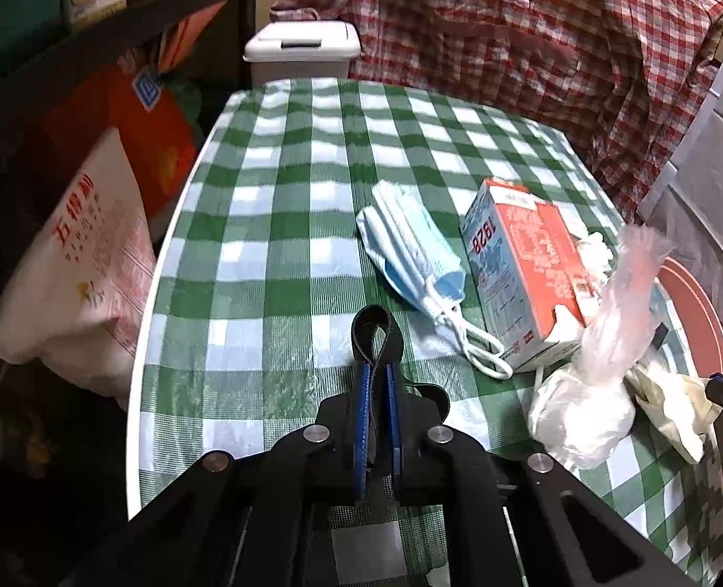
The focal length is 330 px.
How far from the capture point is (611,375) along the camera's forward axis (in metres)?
0.109

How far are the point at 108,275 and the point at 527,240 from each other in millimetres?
347

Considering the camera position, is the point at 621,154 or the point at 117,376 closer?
the point at 117,376

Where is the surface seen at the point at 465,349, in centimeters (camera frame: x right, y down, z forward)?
(5.9, 3.2, 17.5)

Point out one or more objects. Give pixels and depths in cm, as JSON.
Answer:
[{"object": "milk carton", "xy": [527, 263], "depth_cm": 16.2}, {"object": "green-checked table", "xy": [284, 221], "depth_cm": 21.9}]

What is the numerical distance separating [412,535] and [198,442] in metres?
0.114

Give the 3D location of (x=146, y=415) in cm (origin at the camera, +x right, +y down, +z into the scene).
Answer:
(-11.4, 6.4, 13.5)

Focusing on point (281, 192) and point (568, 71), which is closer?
point (281, 192)

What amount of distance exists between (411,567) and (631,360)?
5.44 inches

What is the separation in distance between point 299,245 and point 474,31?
62.9 cm

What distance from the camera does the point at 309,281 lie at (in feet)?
0.640

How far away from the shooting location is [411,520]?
0.127 metres

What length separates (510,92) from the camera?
1.792 ft

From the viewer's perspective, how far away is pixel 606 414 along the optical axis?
0.103 meters

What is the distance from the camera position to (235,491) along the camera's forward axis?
0.063 meters

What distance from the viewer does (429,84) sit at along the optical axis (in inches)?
24.83

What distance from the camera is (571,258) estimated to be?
0.625 ft

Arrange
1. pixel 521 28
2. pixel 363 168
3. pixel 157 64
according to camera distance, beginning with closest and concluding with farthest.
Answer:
pixel 363 168 → pixel 157 64 → pixel 521 28
